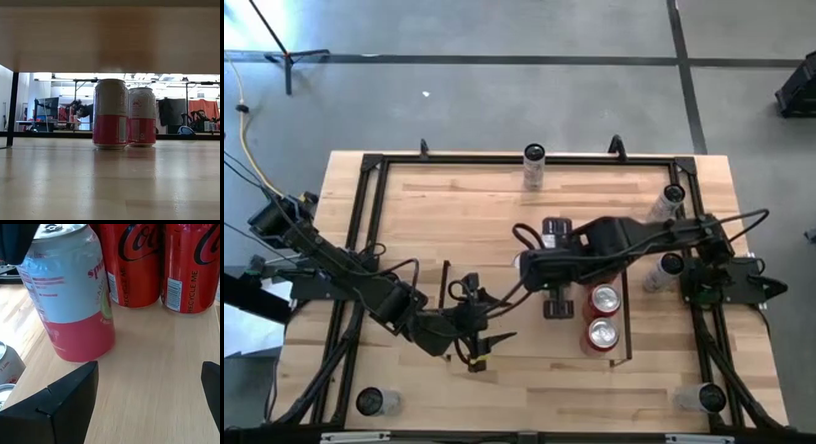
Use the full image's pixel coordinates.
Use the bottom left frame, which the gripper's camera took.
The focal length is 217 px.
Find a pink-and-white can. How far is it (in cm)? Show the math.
Position in the image: (75, 299)
Edges: (29, 295), (107, 281)
Span in the image = sqrt((107 - 29)^2 + (295 - 281)^2) = 79 px
True span: about 6.3 cm
Distance from the camera = focal length * true span / span in the image = 217 * 6.3 / 79 = 17.3 cm
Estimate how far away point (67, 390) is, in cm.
7.2
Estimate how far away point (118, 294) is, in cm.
26.0
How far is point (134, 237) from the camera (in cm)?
21.0
